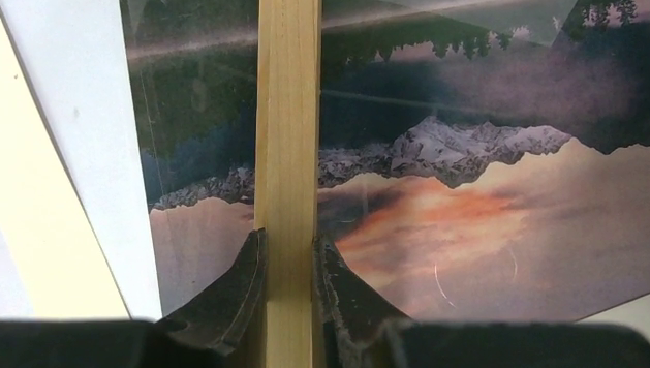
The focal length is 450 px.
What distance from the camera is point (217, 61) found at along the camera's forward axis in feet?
0.574

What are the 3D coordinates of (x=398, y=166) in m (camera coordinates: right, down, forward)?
(0.028, -0.007, 0.175)

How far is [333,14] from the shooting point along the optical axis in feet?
0.570

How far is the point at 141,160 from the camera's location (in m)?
0.177

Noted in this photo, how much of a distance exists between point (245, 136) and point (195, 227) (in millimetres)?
42

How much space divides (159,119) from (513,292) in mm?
154

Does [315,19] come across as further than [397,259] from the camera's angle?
No

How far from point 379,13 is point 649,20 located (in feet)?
0.326

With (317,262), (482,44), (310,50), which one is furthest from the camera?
(482,44)

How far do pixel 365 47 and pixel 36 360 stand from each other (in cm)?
16.2

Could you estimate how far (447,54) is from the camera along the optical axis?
0.174 m

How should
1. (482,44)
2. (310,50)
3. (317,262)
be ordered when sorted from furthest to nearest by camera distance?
(482,44), (310,50), (317,262)

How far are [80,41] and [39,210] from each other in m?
0.072

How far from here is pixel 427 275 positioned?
0.176 m

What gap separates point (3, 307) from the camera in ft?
0.587

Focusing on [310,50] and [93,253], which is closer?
[310,50]

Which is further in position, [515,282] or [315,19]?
[515,282]

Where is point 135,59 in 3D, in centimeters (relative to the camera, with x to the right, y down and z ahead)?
(-7.6, -5.0, 17.5)

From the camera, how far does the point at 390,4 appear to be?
0.569 feet

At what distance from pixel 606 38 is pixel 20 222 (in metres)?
0.243

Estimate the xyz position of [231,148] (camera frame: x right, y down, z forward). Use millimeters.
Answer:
(-37, -14, 176)

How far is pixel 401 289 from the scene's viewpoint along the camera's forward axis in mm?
177

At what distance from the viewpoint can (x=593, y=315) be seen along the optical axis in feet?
0.578
